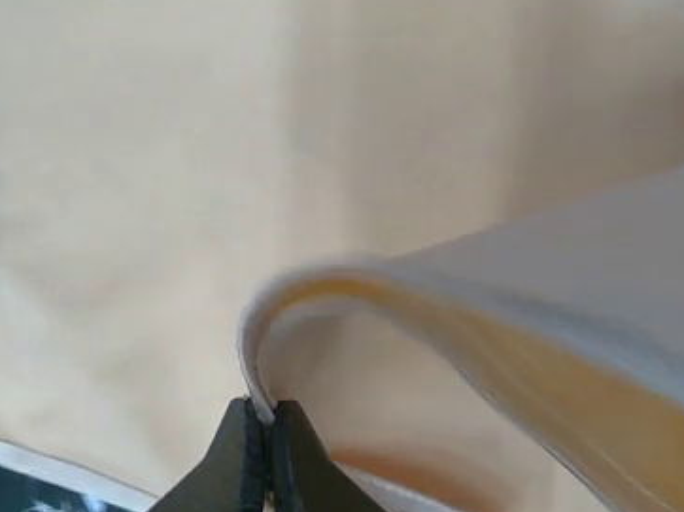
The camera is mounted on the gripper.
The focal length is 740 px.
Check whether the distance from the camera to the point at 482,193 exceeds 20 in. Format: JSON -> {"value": false}
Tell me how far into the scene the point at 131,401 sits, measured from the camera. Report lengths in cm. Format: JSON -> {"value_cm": 29.2}
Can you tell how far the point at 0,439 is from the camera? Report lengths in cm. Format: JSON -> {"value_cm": 31.0}
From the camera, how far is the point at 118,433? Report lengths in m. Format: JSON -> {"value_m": 0.297}
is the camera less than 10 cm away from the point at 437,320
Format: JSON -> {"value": false}
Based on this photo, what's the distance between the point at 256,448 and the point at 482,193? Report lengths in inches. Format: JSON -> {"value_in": 6.2}
